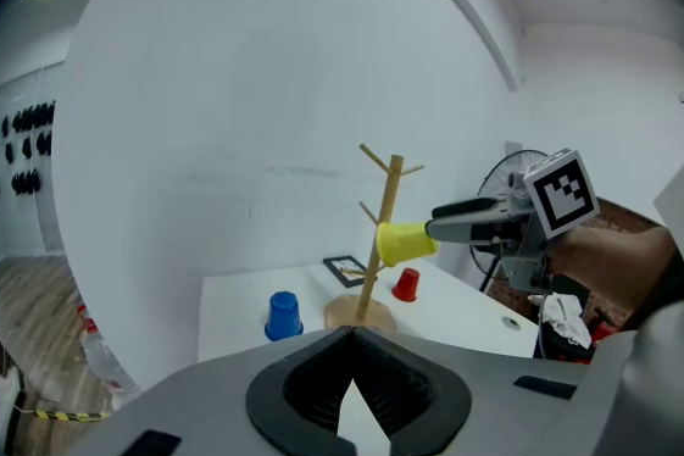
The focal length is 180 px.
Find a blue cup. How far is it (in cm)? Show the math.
Pixel: (284, 317)
Edges: (268, 316), (299, 316)
Size in the image = 299 - 268 = 31 px
True size ~ 5.3 cm
Distance from the camera = focal length * true size / size in the image = 180 * 5.3 / 31 = 30.8 cm
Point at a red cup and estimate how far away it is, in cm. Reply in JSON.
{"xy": [406, 285], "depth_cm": 47.9}
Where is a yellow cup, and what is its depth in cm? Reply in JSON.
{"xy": [404, 244], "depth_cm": 25.1}
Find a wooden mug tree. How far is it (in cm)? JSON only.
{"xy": [388, 189], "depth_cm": 29.4}
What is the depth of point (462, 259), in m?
1.272
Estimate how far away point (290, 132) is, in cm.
41.7
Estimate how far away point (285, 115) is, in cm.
39.4
